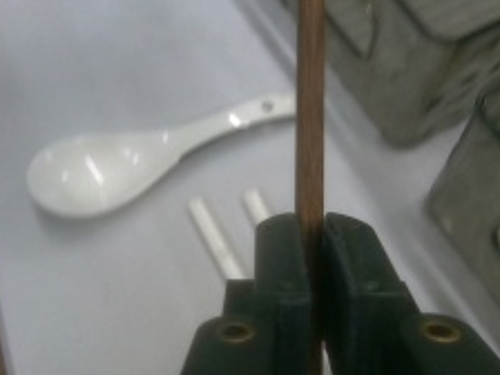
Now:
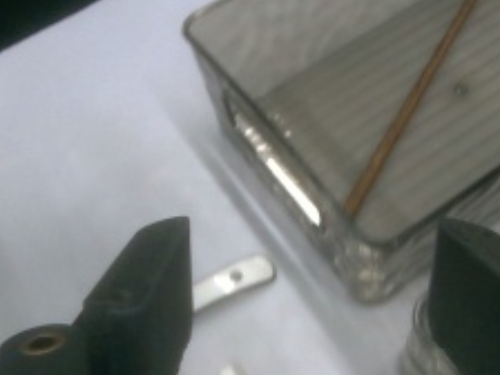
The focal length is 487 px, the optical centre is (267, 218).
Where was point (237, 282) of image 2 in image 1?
[268, 111]
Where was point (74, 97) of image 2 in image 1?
out of view
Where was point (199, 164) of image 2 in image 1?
[231, 4]
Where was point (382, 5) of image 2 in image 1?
out of view
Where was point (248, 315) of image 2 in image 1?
[275, 148]
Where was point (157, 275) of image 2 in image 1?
on the gripper
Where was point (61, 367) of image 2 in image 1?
on the gripper
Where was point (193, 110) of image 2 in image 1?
out of view
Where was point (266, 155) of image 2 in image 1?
out of view
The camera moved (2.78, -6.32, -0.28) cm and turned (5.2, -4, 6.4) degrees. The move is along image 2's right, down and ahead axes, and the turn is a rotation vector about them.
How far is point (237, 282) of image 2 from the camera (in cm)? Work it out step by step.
Same point in image 1: (268, 111)
Lens distortion: small
Corrected for the turn = (268, 111) rotated by (-5.2, 4, -6.4) degrees = (292, 155)
Disparity in y = 155 - 282 = -127 px
Pixels from centre = 155 - 218 = -63 px
Depth = (focal length * move down - pixels from centre * move ahead) / disparity = (487 * (-6.32) - (-63) * (-0.28)) / (-127) = (-3077.84 - 17.64) / (-127) = -3095.48 / (-127) = 24.4 cm
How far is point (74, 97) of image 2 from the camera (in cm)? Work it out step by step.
Same point in image 1: out of view, so can't triangulate
Depth ~ 33.1 cm
